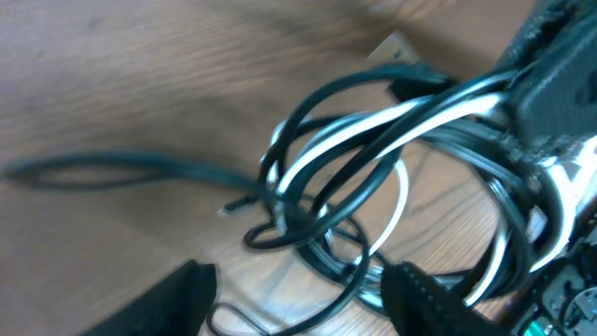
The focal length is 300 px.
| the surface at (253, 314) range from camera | 28.4 centimetres |
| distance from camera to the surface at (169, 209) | 29.8 centimetres |
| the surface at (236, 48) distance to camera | 38.5 centimetres |
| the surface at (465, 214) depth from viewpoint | 38.1 centimetres |
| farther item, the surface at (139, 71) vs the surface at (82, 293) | the surface at (139, 71) |
